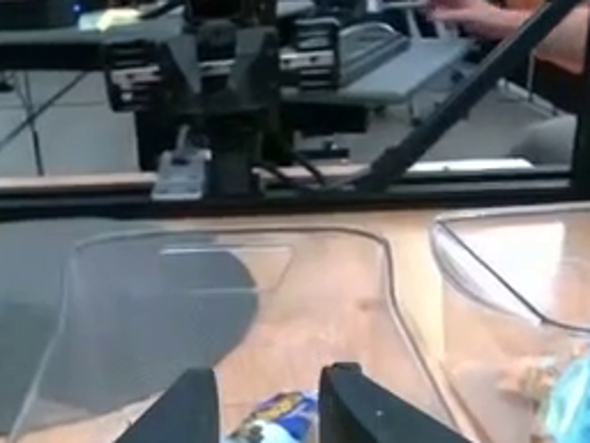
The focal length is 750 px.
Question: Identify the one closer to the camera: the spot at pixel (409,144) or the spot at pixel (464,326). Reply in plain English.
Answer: That's the spot at pixel (464,326).

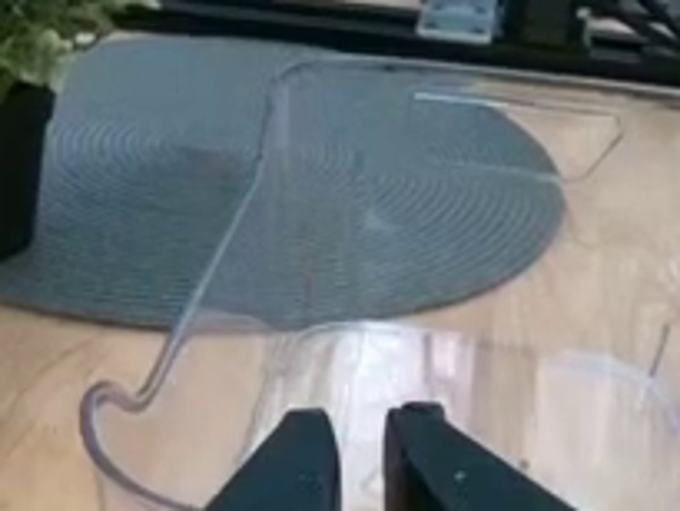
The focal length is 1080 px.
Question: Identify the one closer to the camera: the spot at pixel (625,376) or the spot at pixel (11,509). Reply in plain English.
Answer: That's the spot at pixel (11,509).

